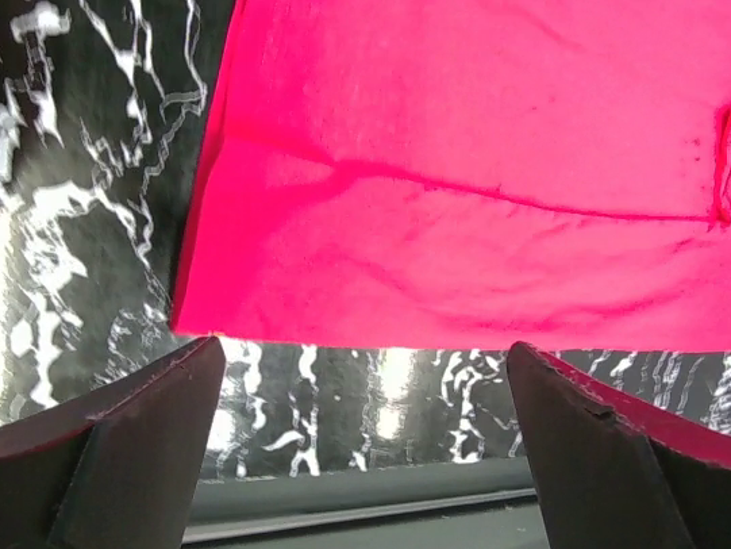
The red cloth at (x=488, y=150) sits 0.23 metres from the gripper's fingertips.
